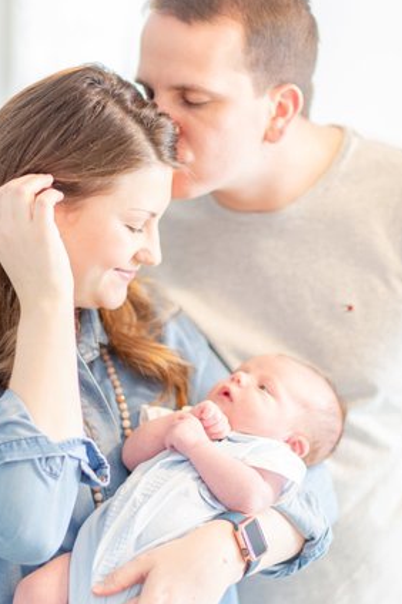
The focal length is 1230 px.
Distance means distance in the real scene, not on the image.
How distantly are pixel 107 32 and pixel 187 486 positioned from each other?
1.48m

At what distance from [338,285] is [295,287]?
0.06 m

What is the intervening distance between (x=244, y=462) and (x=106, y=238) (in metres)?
0.29

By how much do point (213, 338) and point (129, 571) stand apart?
51cm

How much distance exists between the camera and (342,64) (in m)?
2.81

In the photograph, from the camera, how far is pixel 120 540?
1.28m

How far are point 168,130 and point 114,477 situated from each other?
1.34ft

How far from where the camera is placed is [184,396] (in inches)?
59.6

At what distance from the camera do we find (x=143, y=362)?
1.48 m

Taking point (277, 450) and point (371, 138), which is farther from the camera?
point (371, 138)

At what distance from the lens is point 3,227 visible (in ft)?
4.26

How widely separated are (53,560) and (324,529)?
0.33m

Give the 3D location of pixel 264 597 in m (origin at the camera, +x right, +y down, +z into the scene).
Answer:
(0.09, 0.40, 1.66)

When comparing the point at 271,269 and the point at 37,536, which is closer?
the point at 37,536

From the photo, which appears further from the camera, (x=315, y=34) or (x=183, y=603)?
(x=315, y=34)

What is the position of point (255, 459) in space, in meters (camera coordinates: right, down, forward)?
(0.06, 0.18, 1.38)

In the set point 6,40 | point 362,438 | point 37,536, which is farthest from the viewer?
point 6,40

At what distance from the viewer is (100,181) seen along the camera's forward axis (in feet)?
4.41

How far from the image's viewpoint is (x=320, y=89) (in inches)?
111

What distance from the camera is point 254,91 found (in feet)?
5.53

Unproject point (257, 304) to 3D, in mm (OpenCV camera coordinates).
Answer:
(78, 3, 1720)

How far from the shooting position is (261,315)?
1.72 metres

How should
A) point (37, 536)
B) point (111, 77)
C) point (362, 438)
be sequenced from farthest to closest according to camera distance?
point (362, 438) → point (111, 77) → point (37, 536)
